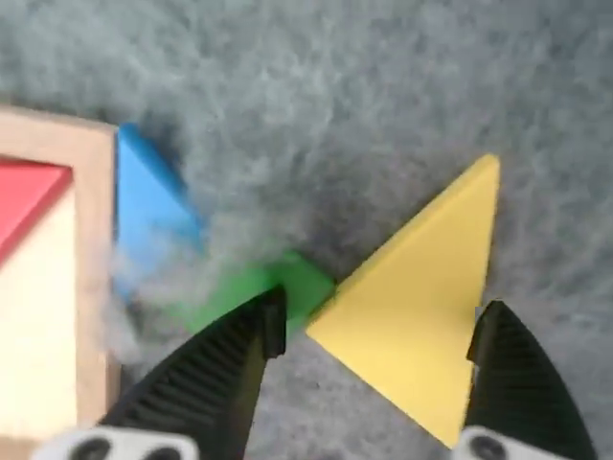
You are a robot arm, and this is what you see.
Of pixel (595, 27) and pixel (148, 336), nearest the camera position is pixel (595, 27).
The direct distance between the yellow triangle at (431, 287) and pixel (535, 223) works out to 3.2 cm.
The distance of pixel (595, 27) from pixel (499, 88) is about 2.4 cm.
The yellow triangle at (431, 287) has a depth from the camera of 11.6 cm.
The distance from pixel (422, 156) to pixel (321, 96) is 2.9 cm.
